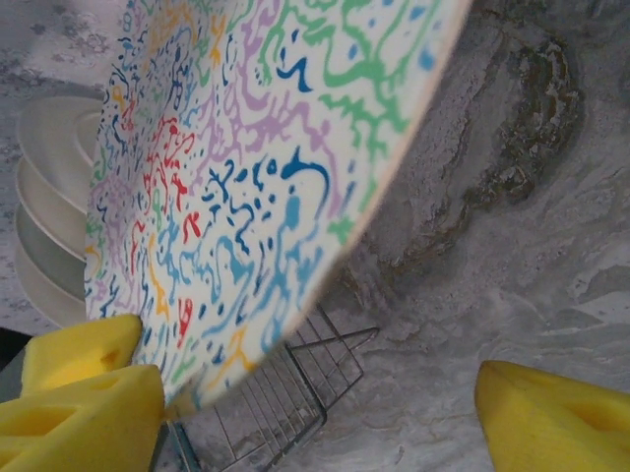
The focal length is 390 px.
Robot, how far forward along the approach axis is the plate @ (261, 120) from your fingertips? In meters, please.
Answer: Approx. 0.021 meters.
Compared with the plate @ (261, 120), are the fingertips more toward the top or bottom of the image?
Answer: Bottom.
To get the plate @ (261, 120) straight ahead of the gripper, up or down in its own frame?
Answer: Up.
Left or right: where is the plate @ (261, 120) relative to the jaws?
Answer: Left.
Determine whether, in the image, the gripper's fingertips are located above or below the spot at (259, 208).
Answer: Below.
